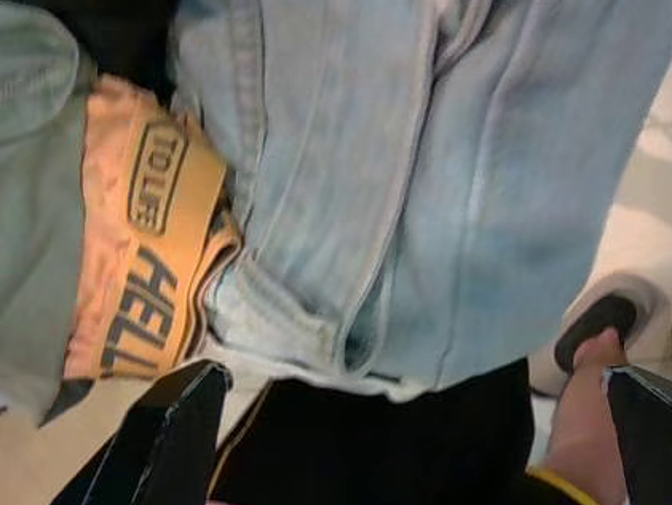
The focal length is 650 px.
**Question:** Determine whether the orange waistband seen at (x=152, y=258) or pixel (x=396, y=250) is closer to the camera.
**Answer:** pixel (x=396, y=250)

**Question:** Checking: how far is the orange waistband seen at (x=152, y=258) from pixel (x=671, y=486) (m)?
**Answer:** 0.184 meters

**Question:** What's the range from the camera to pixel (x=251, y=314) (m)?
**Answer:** 0.227 meters

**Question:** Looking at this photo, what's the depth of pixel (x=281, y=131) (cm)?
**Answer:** 20.9 centimeters

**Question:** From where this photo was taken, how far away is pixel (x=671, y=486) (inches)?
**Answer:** 3.4 inches

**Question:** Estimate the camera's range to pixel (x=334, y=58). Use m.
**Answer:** 0.185 meters

